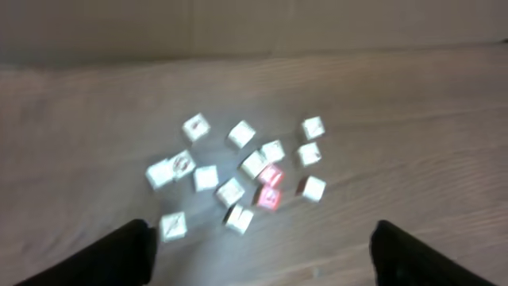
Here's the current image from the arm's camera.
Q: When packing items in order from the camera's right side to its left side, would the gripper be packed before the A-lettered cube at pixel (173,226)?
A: Yes
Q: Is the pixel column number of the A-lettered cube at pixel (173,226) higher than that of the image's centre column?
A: No
